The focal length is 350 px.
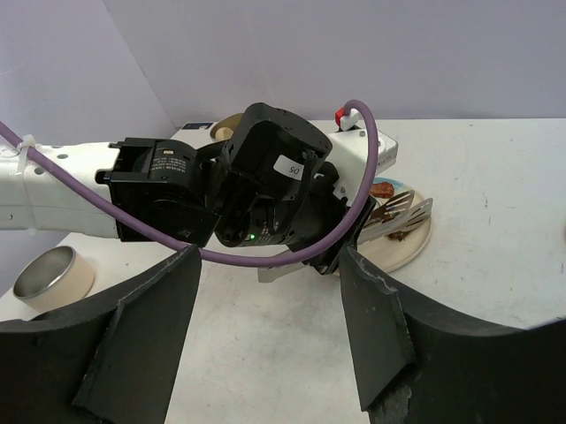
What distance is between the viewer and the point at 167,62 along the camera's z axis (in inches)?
36.20

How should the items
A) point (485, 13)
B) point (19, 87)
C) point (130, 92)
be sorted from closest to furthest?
point (485, 13) → point (19, 87) → point (130, 92)

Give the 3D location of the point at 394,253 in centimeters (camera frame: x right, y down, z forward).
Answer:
(15.6, 5.0, 48.4)

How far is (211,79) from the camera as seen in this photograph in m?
0.900

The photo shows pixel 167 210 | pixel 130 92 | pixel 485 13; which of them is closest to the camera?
pixel 167 210

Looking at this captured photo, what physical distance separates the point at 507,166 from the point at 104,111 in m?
0.911

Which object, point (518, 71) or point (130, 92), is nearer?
point (518, 71)

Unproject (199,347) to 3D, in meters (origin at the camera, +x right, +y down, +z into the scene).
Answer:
(-0.116, 0.181, 0.478)

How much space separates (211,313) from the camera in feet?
1.692

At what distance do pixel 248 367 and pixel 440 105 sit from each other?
0.602m

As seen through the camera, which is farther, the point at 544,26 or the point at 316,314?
the point at 544,26

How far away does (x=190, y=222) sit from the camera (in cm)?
25.9

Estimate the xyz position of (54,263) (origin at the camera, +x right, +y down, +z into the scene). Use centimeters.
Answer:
(-43.6, 8.8, 65.3)

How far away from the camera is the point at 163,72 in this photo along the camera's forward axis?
952mm

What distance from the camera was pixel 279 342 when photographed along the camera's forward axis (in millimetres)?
448

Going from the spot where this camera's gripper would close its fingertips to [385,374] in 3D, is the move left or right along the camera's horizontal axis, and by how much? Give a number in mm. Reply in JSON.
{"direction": "right", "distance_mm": 31}

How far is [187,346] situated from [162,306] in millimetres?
421

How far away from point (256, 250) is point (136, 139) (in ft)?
1.074

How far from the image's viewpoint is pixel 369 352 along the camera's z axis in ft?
0.331

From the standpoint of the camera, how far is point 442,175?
57.9cm

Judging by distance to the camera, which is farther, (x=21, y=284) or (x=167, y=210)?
(x=21, y=284)

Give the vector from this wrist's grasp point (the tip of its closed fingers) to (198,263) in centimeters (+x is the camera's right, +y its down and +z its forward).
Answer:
(-3.0, 0.3, 0.0)

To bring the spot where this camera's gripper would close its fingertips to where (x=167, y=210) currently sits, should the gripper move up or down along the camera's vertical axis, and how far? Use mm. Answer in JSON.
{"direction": "up", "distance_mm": 21}

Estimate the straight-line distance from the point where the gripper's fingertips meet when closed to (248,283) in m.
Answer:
0.397

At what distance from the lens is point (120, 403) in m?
0.080

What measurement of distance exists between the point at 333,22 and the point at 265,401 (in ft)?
2.151

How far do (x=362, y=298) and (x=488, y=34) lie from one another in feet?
2.109
